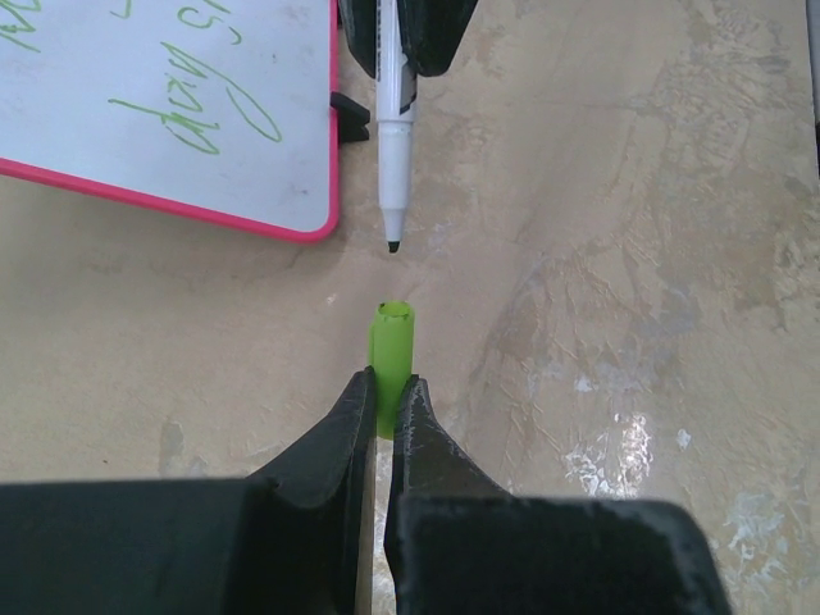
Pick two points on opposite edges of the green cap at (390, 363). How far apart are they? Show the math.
Real span ~ 4.0 cm
Edges: (387, 438), (393, 301)
Span in the image = sqrt((393 - 387)**2 + (438 - 301)**2) = 137 px
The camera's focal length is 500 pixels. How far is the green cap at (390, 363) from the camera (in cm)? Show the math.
Depth = focal length * real span / span in the image = 500 * 4.0 / 137 = 14.6 cm
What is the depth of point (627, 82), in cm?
37.9
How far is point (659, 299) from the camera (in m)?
0.29
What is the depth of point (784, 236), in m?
0.30
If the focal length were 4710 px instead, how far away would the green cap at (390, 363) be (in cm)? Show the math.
Depth = focal length * real span / span in the image = 4710 * 4.0 / 137 = 137.5 cm
